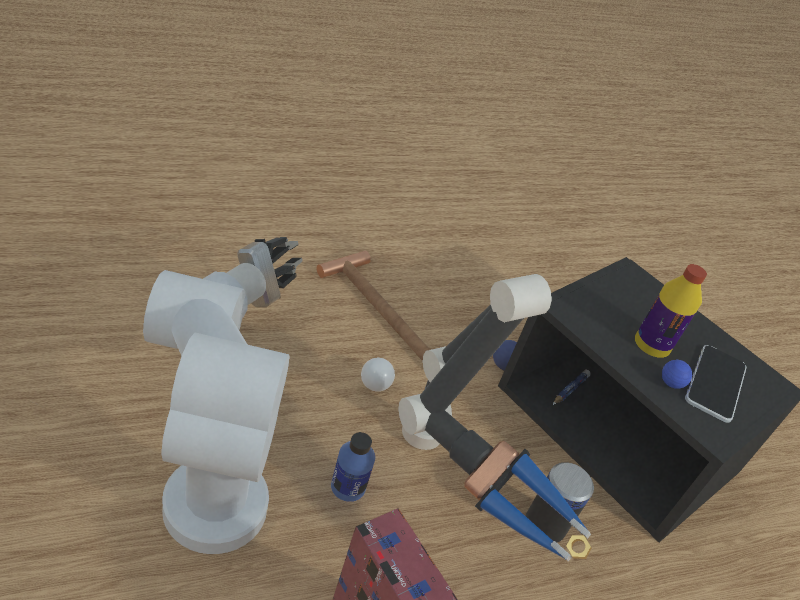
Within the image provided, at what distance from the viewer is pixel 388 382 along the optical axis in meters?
1.301

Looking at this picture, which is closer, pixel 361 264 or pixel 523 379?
pixel 523 379

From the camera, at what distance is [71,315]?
1.312 metres

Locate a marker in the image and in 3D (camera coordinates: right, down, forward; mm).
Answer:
(572, 386), at (307, 154, 1395)

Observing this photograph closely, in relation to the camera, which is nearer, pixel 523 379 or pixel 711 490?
pixel 711 490

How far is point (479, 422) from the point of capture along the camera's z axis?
1327 mm

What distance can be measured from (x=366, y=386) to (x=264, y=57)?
1182mm

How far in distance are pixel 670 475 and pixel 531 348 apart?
310mm

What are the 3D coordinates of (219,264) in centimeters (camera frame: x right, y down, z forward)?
(-34.1, -6.7, 148.1)

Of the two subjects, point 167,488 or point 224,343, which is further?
point 167,488

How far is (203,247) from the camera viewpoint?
1506mm

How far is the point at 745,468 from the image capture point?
1.377 meters

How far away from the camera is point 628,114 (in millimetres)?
2337

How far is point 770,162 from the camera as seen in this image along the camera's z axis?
2.299 metres

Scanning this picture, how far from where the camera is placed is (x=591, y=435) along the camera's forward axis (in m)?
1.338

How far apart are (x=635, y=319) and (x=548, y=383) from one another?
21.1 centimetres

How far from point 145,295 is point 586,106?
1480 millimetres

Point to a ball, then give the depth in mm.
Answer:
(377,374), 1292 mm

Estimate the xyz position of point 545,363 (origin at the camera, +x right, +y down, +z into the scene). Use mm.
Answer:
(267, 117, 1441)
